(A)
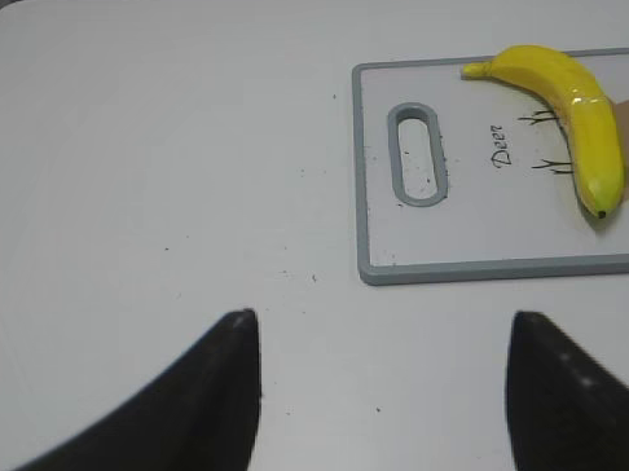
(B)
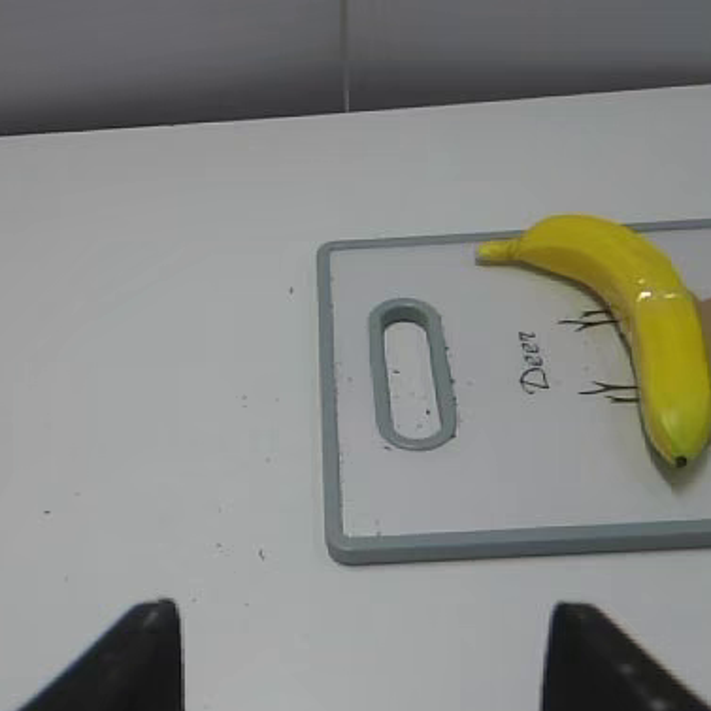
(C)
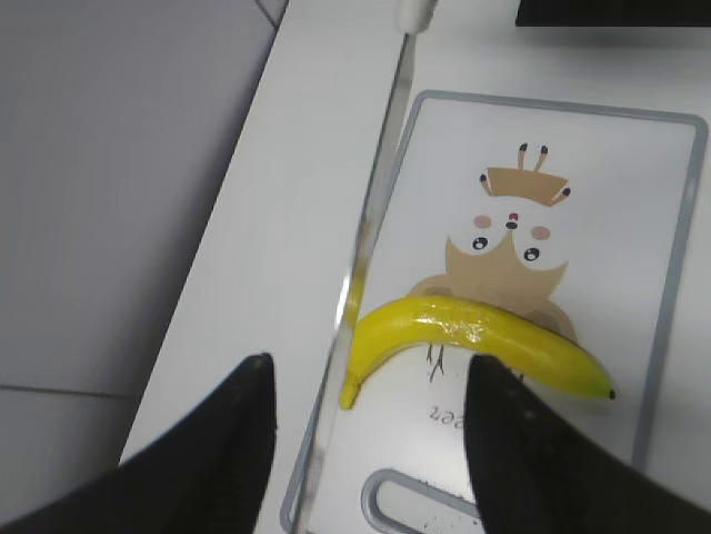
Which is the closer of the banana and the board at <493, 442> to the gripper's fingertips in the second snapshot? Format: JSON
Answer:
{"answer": "board"}
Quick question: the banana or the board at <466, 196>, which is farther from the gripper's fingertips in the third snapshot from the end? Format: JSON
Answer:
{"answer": "banana"}
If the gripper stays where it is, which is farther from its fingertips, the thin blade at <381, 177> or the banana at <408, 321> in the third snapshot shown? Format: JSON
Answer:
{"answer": "thin blade"}
